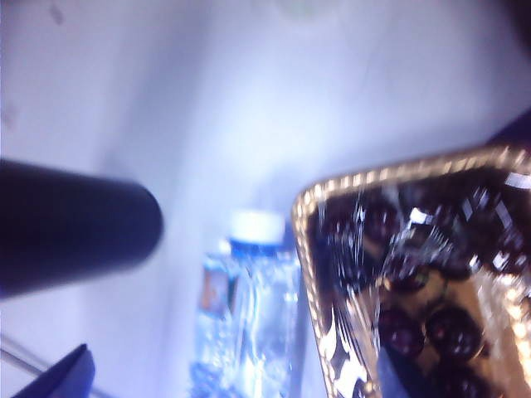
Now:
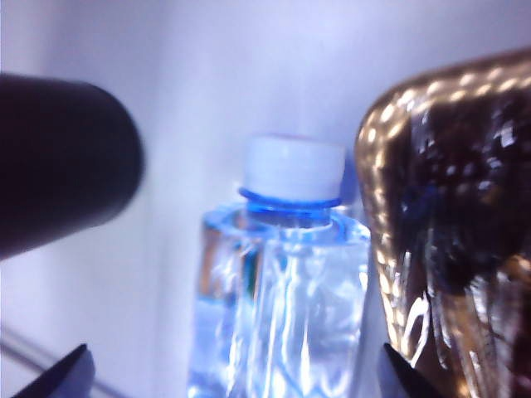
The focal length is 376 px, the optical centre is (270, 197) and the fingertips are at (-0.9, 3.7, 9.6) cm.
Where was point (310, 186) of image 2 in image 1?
[266, 236]
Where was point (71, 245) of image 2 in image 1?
[104, 287]
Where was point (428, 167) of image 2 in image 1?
[329, 228]
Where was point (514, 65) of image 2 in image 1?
[368, 176]
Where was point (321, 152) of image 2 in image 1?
[272, 218]
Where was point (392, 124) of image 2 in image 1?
[309, 205]
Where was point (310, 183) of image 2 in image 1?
[266, 234]
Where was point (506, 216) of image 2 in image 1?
[372, 254]
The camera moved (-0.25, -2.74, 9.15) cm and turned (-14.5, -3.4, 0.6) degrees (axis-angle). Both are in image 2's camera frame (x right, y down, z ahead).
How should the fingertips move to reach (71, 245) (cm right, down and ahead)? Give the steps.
Match in image 1: (104, 287)
Lens distortion: small
Without the rotation = (104, 287) rotated by (14.5, 3.4, -0.6) degrees = (135, 191)
Disparity in x = 135 - 71 = 64 px
Pixels from centre = 135 - 270 = -135 px
Depth = (focal length * move right - pixels from centre * move ahead) / disparity = (376 * (-0.25) - (-135) * 9.15) / 64 = (-94 - (-1235.25)) / 64 = 1141.25 / 64 = 17.8 cm
Right of the camera = (x - centre x) * depth / focal length = (71 - 270) * 17.8 / 376 = -9.4 cm
Down from the camera = (y - centre y) * depth / focal length = (245 - 197) * 17.8 / 376 = 2.3 cm
Offset = (right, down, depth) - fingertips = (-9.4, 2.3, 17.8) - (-0.9, 3.7, 9.6) = (-8.5, -1.4, 8.2) cm
If I closed now, would that point be between the fingertips? no
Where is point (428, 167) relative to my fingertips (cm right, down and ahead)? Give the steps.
Match in image 1: (329, 228)
Lens distortion: small
Without the rotation = (329, 228) rotated by (14.5, 3.4, -0.6) degrees = (353, 131)
Disparity in x = 353 - 428 = -75 px
Pixels from centre = 353 - 270 = 83 px
Depth = (focal length * move right - pixels from centre * move ahead) / disparity = (376 * (-0.25) - 83 * 9.15) / (-75) = (-94 - 759.45) / (-75) = -853.45 / (-75) = 11.4 cm
Right of the camera = (x - centre x) * depth / focal length = (428 - 270) * 11.4 / 376 = 4.8 cm
Down from the camera = (y - centre y) * depth / focal length = (167 - 197) * 11.4 / 376 = -0.9 cm
Offset = (right, down, depth) - fingertips = (4.8, -0.9, 11.4) - (-0.9, 3.7, 9.6) = (5.7, -4.6, 1.8) cm
If I closed now, would that point be between the fingertips? no
